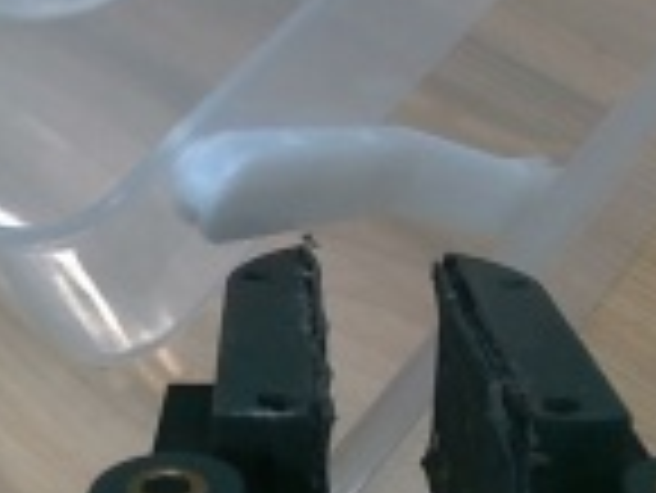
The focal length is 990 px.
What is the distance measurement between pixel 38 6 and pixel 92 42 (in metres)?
0.02

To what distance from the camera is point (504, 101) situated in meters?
0.26

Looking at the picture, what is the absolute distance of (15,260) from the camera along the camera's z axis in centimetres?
24.3

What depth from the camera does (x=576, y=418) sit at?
0.244ft

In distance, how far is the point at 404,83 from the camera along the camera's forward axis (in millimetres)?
265

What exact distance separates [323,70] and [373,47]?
0.02 meters

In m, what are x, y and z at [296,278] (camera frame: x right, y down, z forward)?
(-0.003, 0.003, 0.106)

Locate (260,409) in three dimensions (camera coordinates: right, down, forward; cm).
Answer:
(-0.5, 1.3, 7.7)

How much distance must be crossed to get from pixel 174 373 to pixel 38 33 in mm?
120

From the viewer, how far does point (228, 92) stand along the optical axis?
0.27 metres

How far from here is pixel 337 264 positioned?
0.778ft

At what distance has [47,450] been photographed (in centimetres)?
21.6

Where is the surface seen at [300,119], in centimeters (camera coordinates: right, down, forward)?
(-0.7, -3.3, 26.0)

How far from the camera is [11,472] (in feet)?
0.70

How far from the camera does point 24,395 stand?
22.4 centimetres

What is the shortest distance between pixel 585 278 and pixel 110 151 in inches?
4.96

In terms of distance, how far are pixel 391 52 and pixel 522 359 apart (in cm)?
19.8
